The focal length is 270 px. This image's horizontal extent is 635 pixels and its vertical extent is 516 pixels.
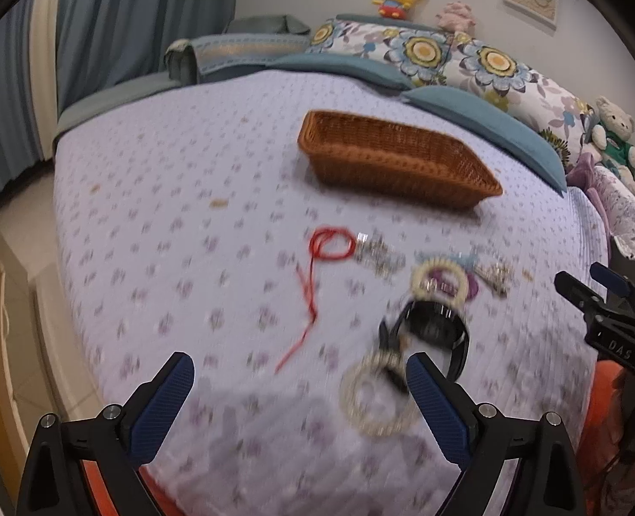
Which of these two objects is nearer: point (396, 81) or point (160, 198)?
point (160, 198)

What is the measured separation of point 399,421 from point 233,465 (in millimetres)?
106

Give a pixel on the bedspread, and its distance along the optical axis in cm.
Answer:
(157, 178), 30.5 cm

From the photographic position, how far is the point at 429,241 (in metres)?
0.287

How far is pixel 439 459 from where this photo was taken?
0.400ft

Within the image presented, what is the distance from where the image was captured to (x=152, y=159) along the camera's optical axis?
0.346m

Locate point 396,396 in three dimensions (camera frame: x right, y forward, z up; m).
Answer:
(0.054, 0.154, -0.091)

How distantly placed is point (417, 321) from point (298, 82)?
95.2 cm

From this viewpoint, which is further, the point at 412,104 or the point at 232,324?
the point at 412,104

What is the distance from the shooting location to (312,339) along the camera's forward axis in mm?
179

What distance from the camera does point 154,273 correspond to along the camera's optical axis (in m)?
0.197

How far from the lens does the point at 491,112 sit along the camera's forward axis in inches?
25.70

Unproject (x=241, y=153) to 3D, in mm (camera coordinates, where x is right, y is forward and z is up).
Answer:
(-114, 379, 163)

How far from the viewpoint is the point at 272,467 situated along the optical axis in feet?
0.374

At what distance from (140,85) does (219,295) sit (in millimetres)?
1616

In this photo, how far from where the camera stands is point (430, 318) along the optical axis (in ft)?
0.562

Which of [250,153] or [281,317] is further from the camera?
[250,153]

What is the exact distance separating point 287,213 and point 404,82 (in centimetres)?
86.9
